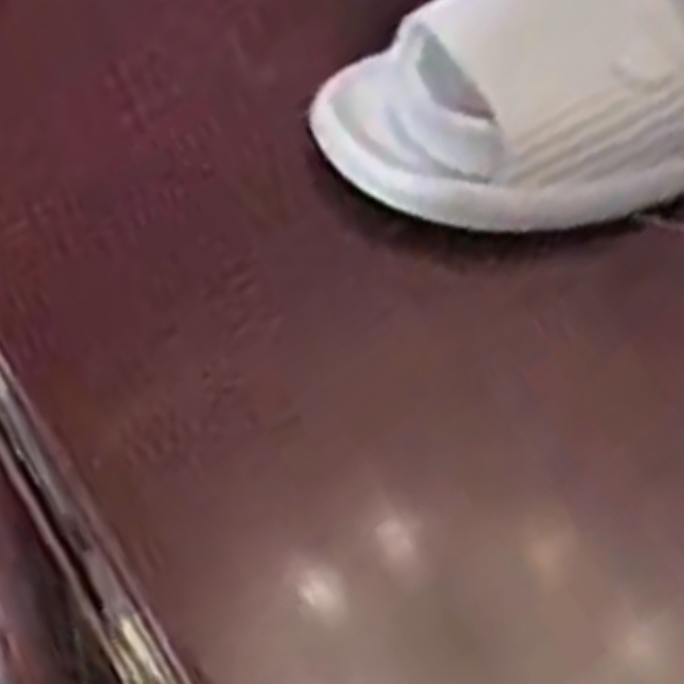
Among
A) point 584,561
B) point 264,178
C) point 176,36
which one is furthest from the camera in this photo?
point 584,561

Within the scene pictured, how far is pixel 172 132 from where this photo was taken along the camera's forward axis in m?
1.011

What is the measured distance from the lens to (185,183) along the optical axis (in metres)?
1.064

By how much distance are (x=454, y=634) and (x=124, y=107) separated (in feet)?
4.389

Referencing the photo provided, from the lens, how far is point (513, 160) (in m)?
0.532

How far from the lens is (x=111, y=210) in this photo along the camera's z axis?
106.1 cm

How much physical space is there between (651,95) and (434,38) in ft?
0.283

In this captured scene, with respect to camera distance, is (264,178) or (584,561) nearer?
(264,178)

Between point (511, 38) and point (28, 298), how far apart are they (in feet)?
2.066

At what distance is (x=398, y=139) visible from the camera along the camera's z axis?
0.560 meters

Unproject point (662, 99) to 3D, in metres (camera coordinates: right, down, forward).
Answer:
(0.118, -0.090, 0.537)

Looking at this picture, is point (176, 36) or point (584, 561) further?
point (584, 561)

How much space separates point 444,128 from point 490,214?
0.124ft

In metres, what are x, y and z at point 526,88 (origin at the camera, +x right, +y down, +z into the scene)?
(0.069, -0.096, 0.545)

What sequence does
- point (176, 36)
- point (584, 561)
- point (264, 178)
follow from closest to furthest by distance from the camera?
1. point (176, 36)
2. point (264, 178)
3. point (584, 561)

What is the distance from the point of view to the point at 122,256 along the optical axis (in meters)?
1.100

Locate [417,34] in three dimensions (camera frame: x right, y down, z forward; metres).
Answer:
(0.030, -0.122, 0.570)

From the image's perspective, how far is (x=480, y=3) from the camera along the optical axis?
0.570m

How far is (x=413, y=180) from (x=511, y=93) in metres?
0.051

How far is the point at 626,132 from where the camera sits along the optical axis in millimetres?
537

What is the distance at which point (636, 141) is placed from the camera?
53.9 cm

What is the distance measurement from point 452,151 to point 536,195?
0.036m
